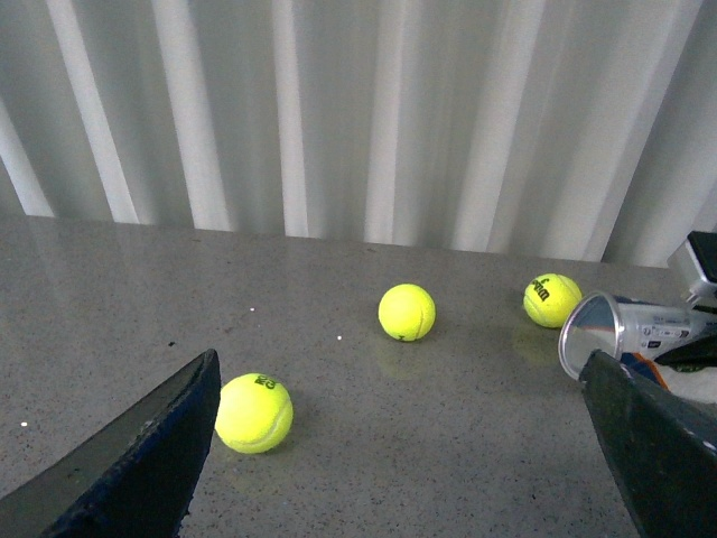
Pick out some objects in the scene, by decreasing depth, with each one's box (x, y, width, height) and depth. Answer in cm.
1. yellow tennis ball: [523, 273, 60, 55]; 53.7 cm
2. yellow tennis ball: [379, 284, 57, 58]; 49.8 cm
3. yellow tennis ball: [215, 373, 79, 81]; 36.1 cm

